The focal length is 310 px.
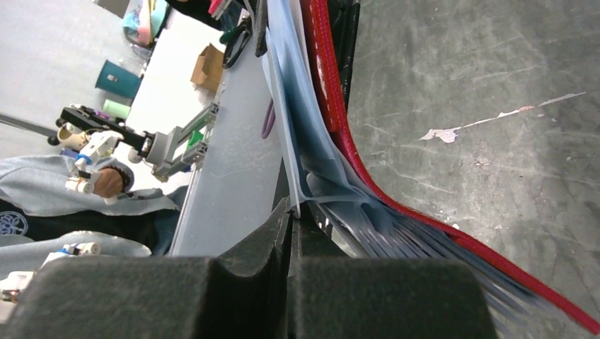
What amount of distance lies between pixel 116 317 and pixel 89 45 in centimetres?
313.6

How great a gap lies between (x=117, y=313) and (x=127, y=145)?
121.7 centimetres

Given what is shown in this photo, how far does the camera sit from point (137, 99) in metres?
2.451

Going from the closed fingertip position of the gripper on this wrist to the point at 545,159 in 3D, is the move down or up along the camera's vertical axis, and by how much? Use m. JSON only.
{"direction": "up", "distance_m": 0.024}

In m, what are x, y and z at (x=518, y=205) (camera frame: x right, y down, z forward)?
(0.140, 0.024, 0.200)

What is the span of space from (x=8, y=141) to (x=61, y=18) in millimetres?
1021

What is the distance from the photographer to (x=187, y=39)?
2803 millimetres

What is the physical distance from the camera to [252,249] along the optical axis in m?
0.084

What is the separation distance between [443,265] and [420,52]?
1.080ft

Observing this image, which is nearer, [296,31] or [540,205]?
[296,31]

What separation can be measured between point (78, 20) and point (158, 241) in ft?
7.881

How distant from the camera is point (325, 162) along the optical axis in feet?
0.419

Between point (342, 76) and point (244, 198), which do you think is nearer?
point (342, 76)

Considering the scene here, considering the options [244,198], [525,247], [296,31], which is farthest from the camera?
[244,198]

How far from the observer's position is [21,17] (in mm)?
2215

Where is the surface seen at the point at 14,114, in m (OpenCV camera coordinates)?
(-2.045, -0.375, 2.135)

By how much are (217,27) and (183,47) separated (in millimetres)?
1490

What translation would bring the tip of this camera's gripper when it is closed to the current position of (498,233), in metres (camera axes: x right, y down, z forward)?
(0.135, 0.025, 0.054)

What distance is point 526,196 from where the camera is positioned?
19.8cm

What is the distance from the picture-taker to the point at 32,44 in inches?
87.83

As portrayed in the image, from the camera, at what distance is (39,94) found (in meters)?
2.225

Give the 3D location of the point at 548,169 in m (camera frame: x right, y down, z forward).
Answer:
(0.155, 0.001, 0.193)

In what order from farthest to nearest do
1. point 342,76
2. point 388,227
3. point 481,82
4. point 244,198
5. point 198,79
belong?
point 198,79
point 244,198
point 342,76
point 481,82
point 388,227

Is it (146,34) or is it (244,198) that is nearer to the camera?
(244,198)

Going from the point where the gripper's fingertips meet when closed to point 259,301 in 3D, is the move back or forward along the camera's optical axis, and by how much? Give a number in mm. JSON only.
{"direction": "back", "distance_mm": 100}

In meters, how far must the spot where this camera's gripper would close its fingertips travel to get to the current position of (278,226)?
0.044

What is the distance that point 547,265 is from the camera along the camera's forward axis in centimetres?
17.7
